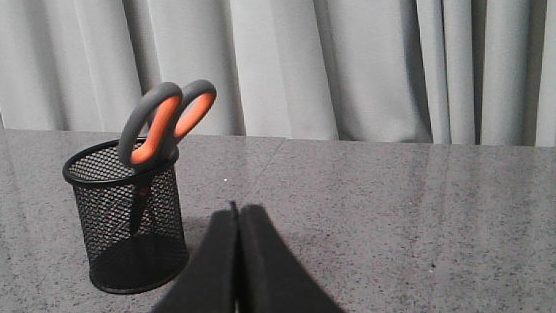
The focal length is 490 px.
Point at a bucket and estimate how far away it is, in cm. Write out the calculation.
Pixel: (128, 217)
Edges: (81, 221), (180, 211)
Size in pixels = sqrt((180 - 81)**2 + (221 - 211)**2) = 100 px
True size ~ 7.5 cm
Distance = focal length * true size / size in pixels = 490 * 7.5 / 100 = 36.8 cm
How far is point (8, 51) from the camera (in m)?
0.78
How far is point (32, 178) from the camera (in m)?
0.61
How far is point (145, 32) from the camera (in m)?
0.72
